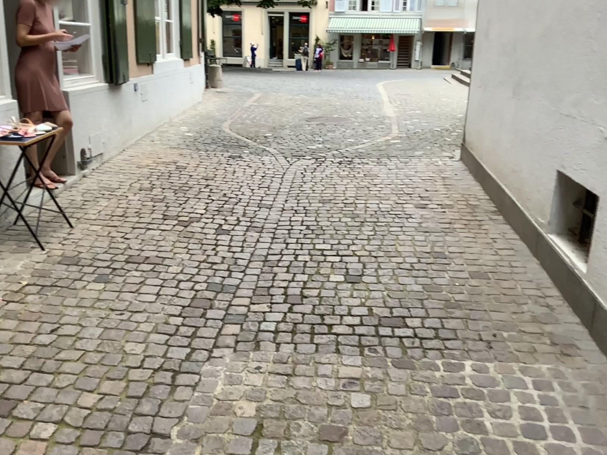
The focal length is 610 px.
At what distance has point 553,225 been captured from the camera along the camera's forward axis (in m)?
3.42

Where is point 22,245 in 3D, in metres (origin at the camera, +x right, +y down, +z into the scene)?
(-1.73, 0.11, 3.69)

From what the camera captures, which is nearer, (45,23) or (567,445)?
(567,445)

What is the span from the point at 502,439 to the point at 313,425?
652 millimetres

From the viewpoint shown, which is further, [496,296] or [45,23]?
[45,23]

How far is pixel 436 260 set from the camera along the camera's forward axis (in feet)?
12.0

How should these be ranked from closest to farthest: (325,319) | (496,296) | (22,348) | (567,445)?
(567,445) < (22,348) < (325,319) < (496,296)

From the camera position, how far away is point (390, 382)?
2437 millimetres

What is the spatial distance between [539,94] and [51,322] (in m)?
3.16

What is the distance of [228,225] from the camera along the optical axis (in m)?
4.23

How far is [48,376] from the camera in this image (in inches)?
94.8

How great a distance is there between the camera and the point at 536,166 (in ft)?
12.5

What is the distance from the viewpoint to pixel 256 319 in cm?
294

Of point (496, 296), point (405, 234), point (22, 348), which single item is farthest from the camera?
point (405, 234)

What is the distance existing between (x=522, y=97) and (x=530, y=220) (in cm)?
91

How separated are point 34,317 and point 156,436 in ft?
3.65

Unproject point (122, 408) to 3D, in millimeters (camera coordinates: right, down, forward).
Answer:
(-676, 676, 2252)

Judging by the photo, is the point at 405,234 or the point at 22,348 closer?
the point at 22,348

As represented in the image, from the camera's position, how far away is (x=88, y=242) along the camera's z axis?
3787 mm

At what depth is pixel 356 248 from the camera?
3.86 meters

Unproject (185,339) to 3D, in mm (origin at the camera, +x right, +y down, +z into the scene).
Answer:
(-537, 511, 2741)

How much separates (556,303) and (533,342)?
1.62 feet

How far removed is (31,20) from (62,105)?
25.9 inches
